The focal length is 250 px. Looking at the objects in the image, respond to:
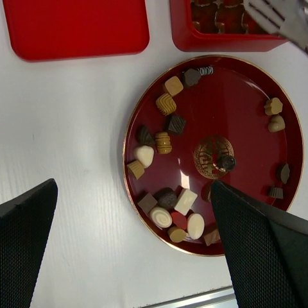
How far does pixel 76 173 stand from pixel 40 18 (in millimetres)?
211

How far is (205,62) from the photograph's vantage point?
376 millimetres

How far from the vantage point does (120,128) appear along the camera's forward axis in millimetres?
362

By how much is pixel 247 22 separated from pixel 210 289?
41.9 centimetres

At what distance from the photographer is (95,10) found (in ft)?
1.123

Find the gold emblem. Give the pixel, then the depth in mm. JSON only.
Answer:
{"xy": [212, 156], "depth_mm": 401}

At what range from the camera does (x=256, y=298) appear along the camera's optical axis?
0.097m

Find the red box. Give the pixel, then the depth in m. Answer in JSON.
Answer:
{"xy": [222, 42], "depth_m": 0.356}

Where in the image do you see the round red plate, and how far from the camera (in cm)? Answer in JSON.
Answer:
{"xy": [235, 96], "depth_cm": 40.9}

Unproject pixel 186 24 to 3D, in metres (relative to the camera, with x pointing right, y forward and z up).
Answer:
(0.042, 0.333, 0.170)

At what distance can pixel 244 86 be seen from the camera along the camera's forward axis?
16.23 inches

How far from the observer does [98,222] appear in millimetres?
359

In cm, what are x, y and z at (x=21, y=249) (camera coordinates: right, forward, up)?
(-5.5, 9.9, -3.9)

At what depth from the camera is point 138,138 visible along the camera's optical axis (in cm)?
35.4

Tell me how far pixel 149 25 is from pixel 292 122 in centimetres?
27.5

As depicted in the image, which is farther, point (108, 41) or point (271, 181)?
point (271, 181)

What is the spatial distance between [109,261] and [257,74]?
1.192 feet

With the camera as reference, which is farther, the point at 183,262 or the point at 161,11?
the point at 183,262

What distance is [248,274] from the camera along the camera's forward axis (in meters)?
0.104
